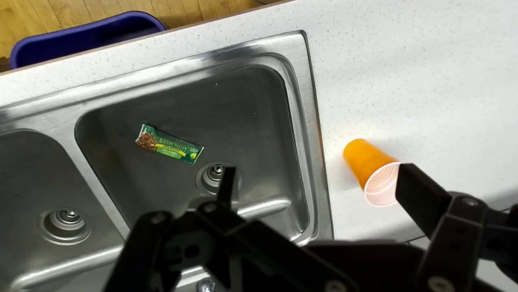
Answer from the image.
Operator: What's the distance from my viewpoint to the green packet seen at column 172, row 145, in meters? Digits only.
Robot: 0.645
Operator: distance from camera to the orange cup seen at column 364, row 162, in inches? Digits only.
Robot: 20.8
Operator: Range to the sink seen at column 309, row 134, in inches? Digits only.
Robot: 21.8
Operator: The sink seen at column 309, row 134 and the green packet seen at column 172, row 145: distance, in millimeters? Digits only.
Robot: 299
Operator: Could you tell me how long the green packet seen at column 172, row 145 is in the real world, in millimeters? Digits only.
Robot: 134
